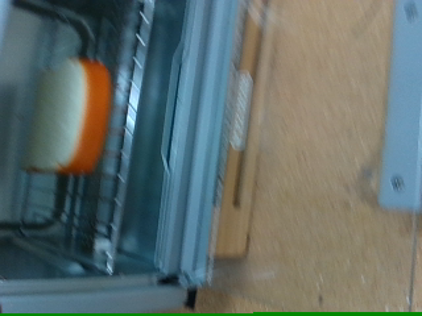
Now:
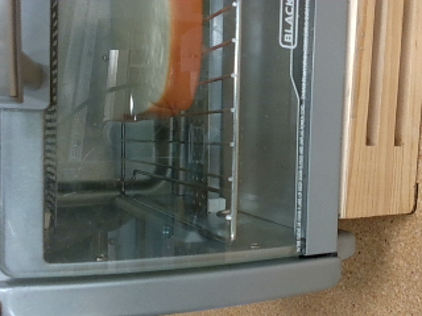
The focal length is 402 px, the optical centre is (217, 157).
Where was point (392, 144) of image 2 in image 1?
[232, 205]
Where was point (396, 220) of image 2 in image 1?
[235, 263]
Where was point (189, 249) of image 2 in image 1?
[70, 277]
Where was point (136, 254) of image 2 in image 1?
[29, 279]
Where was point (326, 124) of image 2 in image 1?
[184, 189]
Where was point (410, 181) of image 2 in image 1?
[244, 232]
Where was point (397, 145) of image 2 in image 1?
[236, 207]
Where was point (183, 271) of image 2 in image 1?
[64, 292]
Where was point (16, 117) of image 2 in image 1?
out of view
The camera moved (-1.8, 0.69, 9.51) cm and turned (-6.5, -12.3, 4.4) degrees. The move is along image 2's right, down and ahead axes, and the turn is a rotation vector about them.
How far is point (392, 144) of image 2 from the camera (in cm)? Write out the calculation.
In image 1: (232, 205)
Lens distortion: small
Corrected for the turn = (232, 205) rotated by (6.5, 12.3, -4.4) degrees = (322, 155)
Shift in x = 322 - 392 = -70 px
Pixels from centre = 322 - 217 = 105 px
Depth = (focal length × move right - pixels from centre × move ahead) / shift = (402 × (-1.8) - 105 × 9.51) / (-70) = (-723.6 - 998.55) / (-70) = -1722.15 / (-70) = 24.6 cm
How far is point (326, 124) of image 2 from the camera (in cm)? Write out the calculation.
In image 1: (184, 189)
Lens distortion: small
Corrected for the turn = (184, 189) rotated by (6.5, 12.3, -4.4) degrees = (271, 142)
Shift in x = 271 - 326 = -55 px
Pixels from centre = 271 - 217 = 54 px
Depth = (focal length × move right - pixels from centre × move ahead) / shift = (402 × (-1.8) - 54 × 9.51) / (-55) = (-723.6 - 513.54) / (-55) = -1237.14 / (-55) = 22.5 cm
